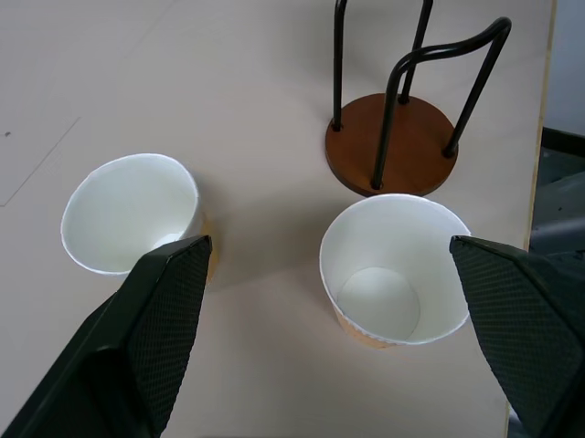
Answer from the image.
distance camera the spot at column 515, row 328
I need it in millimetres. 73 millimetres.
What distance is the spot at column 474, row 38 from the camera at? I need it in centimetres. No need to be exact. 17 centimetres.
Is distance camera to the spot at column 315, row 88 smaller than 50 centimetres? Yes.
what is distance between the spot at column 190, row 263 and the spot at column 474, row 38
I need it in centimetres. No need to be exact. 17 centimetres.
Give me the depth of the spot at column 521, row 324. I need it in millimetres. 71 millimetres.
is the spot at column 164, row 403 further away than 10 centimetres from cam No.
